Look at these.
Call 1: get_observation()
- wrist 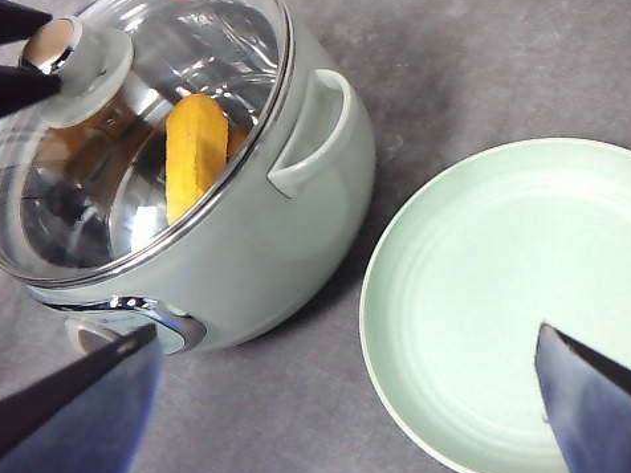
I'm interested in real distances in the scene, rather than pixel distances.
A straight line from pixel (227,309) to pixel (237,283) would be 0.02m long.
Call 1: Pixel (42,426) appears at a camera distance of 0.09m.
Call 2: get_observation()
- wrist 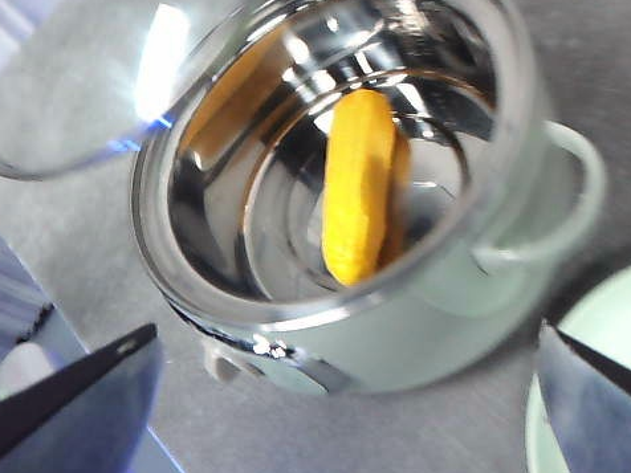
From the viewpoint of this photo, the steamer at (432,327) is 0.29m away.
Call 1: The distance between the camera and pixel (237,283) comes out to 0.35m.
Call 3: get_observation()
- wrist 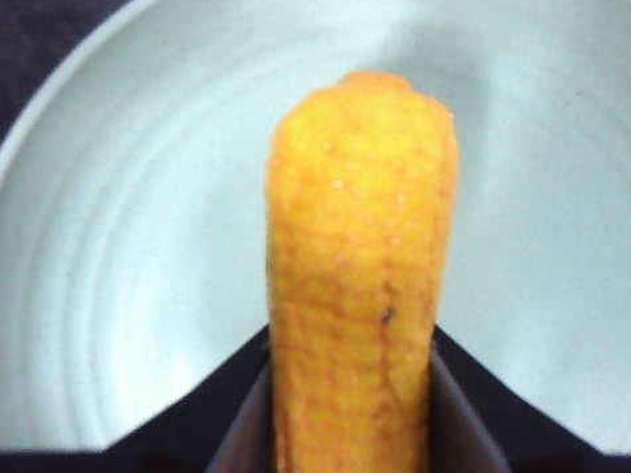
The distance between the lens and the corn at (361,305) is 0.10m.
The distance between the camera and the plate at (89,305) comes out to 0.16m.
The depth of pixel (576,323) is 0.16m.
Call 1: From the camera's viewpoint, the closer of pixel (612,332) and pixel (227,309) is pixel (612,332).
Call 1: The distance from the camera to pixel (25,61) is 0.32m.
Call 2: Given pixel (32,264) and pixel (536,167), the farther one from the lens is pixel (32,264).
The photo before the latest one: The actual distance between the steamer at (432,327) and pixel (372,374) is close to 0.05m.
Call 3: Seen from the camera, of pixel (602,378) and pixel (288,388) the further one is pixel (602,378).
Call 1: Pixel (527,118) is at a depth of 0.40m.
